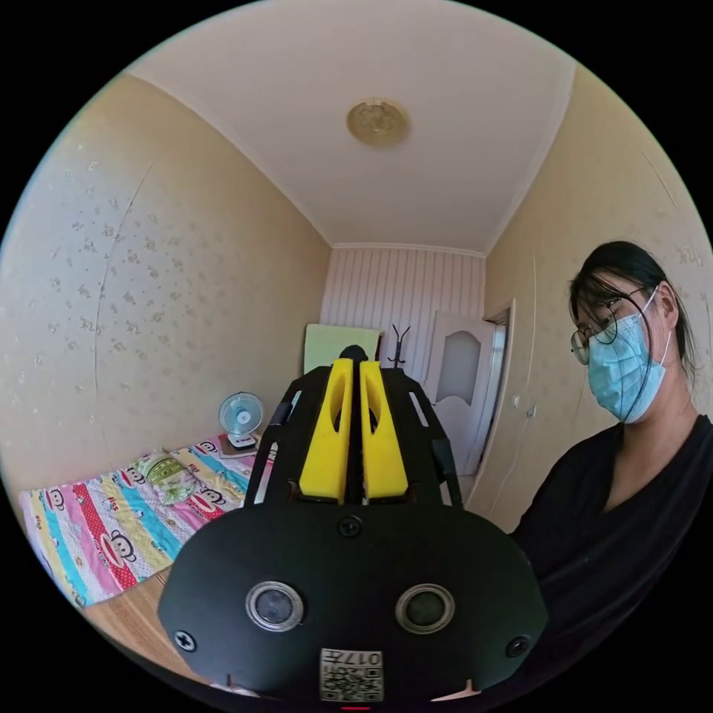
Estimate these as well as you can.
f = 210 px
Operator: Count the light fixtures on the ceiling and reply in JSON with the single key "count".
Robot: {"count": 1}
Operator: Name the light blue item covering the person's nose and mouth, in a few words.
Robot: a disposable face mask
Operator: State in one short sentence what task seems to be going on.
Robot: A person appears to be holding or setting up a gripper device in a bedroom, with no object being grasped yet.
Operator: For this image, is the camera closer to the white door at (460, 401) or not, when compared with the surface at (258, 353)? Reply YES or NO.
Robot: NO
